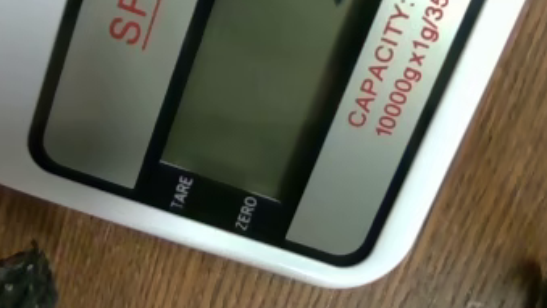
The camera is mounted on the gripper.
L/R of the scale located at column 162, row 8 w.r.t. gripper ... left
